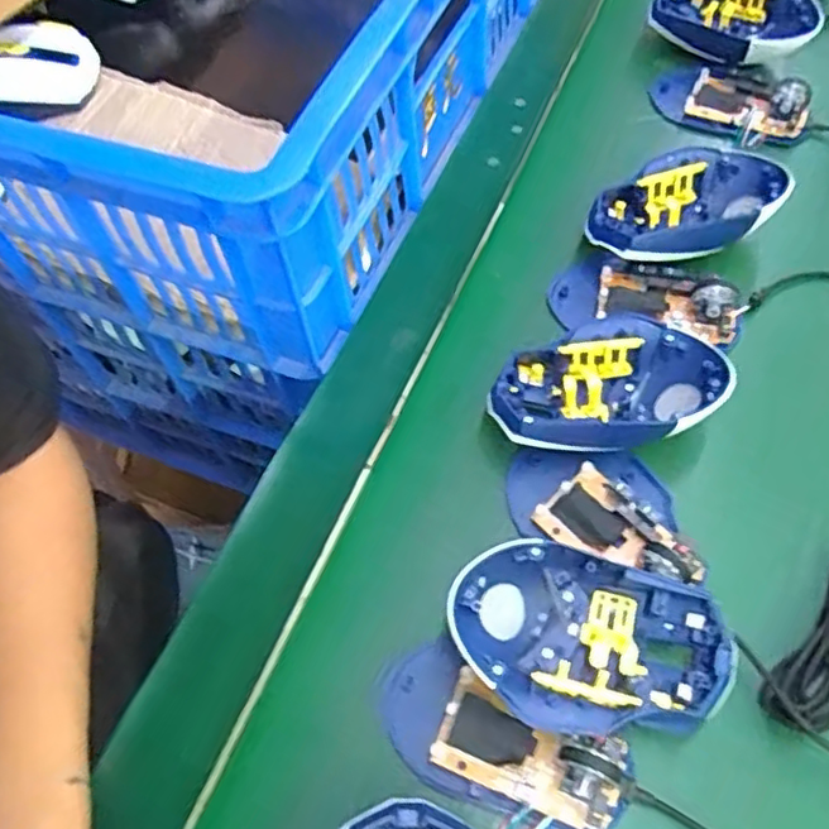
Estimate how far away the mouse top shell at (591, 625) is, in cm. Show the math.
Edge pixels: (445, 601), (729, 691)
Actual span ~ 13.3 cm
Span in the image = sqrt((729 - 445)**2 + (691 - 601)**2) = 298 px
Focal length ~ 750 px
Distance = focal length * actual span / span in the image = 750 * 13.3 / 298 = 33.5 cm
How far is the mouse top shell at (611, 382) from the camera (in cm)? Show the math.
Edge pixels: (493, 421), (723, 353)
Actual span ~ 13.1 cm
Span in the image = sqrt((723 - 493)**2 + (421 - 353)**2) = 240 px
Distance = focal length * actual span / span in the image = 750 * 13.1 / 240 = 40.9 cm
